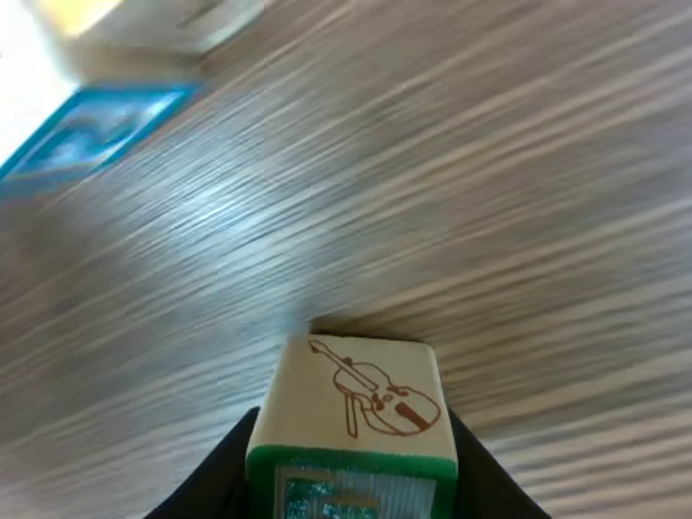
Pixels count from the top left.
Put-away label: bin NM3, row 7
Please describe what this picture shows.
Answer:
A cream block with a stringed instrument drawn on it and a green-edged face sits between dark gripper fingers over a streaky wood-look surface, with a blurry blue-edged block at the upper left.
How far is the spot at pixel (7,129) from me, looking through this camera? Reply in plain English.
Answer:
In this image, the depth of the spot at pixel (7,129) is roughly 6.1 centimeters.
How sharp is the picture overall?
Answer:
Blurry, especially the background
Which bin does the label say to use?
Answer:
Bin NM3
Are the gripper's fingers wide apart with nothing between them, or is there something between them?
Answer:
There is a block between them
